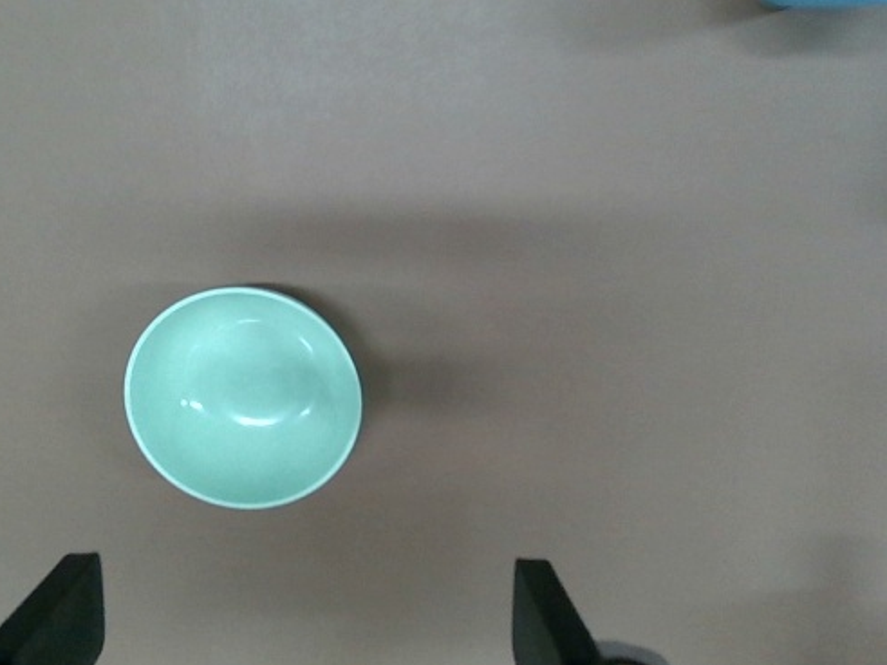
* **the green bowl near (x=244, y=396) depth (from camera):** 446 mm
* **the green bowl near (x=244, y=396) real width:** 137 mm
